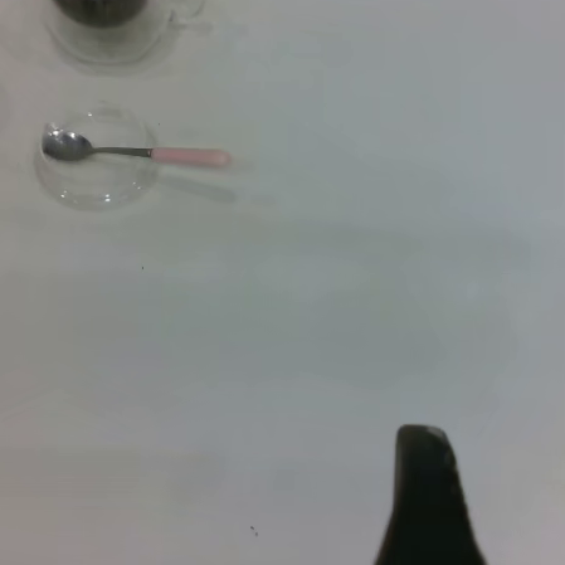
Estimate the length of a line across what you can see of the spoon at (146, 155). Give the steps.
Actual size ≈ 13.1 cm
Endpoints: (42, 140), (221, 167)
Apparent size = √((221 - 42)² + (167 - 140)²) = 181 px
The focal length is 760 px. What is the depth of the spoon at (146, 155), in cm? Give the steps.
Distance = focal length · actual size / apparent size = 760 · 13.1 / 181 = 55.0 cm
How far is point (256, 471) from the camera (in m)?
0.459
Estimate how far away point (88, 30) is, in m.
0.589
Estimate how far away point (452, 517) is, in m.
0.096
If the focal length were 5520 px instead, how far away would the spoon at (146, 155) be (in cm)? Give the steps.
Distance = focal length · actual size / apparent size = 5520 · 13.1 / 181 = 399.5 cm
